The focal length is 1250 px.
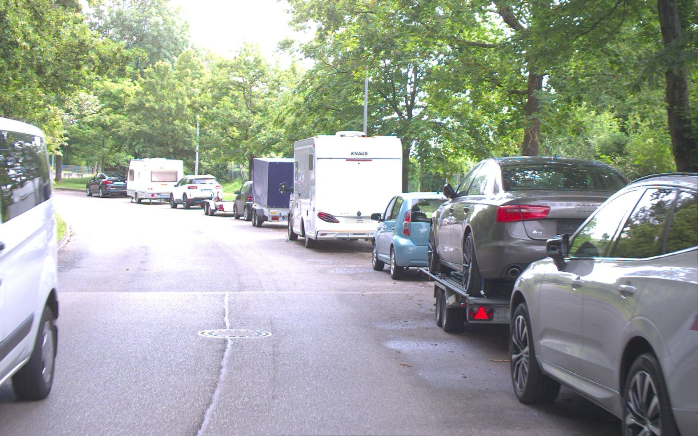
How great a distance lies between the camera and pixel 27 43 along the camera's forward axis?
22967 mm

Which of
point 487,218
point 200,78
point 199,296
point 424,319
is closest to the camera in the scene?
point 487,218

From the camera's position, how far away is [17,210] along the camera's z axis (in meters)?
6.74

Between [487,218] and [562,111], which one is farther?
[562,111]

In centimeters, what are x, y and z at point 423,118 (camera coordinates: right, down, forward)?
(266, -329, 4326)

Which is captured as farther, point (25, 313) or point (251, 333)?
point (251, 333)

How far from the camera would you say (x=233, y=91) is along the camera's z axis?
6289 centimetres

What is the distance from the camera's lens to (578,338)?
7.69 metres

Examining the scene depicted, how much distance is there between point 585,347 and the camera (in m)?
7.38

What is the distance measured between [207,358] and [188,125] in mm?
66643

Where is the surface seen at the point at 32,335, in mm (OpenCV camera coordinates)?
(-1973, 764, 7825)

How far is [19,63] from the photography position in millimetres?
22952

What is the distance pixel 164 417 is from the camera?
8478 millimetres

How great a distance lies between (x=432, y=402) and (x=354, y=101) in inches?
1264

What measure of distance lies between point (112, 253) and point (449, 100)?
11.2 m

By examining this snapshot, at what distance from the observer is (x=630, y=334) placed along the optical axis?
6453 mm

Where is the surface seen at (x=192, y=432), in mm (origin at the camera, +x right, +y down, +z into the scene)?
(-979, 1384, 7916)

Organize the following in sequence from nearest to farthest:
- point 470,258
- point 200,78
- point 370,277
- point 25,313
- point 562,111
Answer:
point 25,313 → point 470,258 → point 370,277 → point 562,111 → point 200,78

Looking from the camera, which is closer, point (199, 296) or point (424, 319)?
point (424, 319)

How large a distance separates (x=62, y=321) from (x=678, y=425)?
503cm

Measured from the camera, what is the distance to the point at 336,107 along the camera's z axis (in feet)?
146

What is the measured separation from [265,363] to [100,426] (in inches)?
123

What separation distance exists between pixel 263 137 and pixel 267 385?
49.3m
